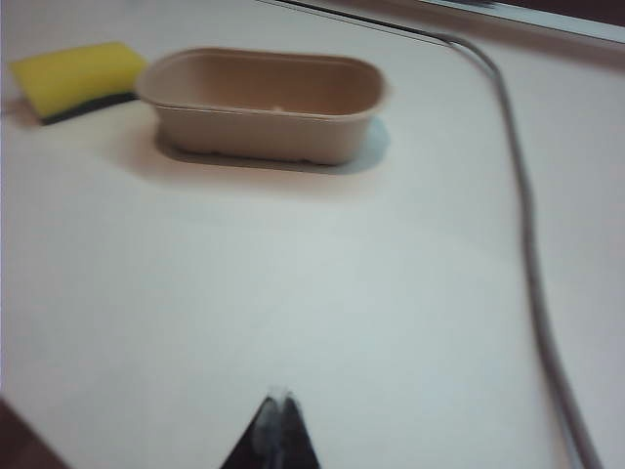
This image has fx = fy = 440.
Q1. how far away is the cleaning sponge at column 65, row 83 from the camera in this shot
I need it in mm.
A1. It's about 372mm away.

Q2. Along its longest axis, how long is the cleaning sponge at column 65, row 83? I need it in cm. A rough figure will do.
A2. 10cm, roughly.

